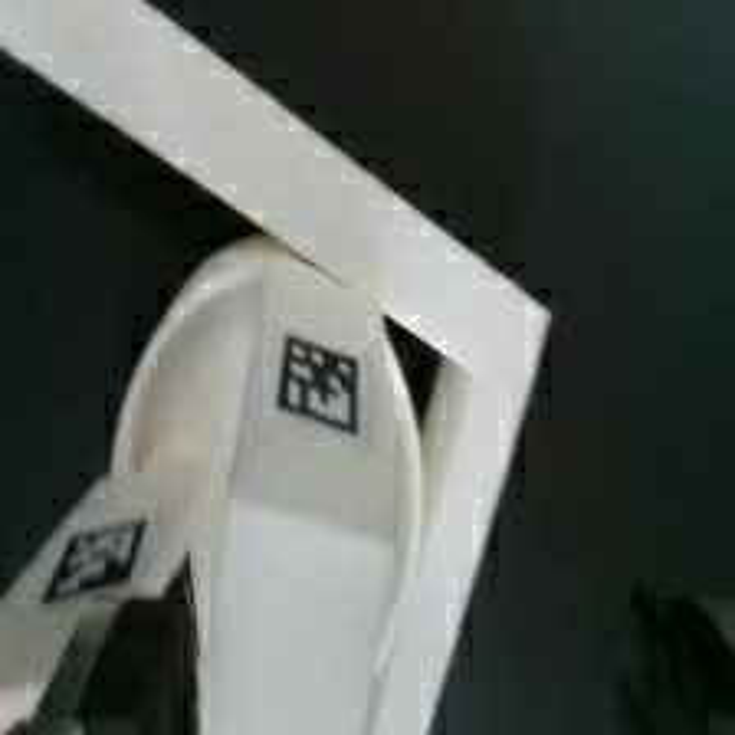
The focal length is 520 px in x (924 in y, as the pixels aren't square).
Where in the image do you see a tagged leg, and how far from the camera (in millimeters)? -> (316,461), 114 millimetres
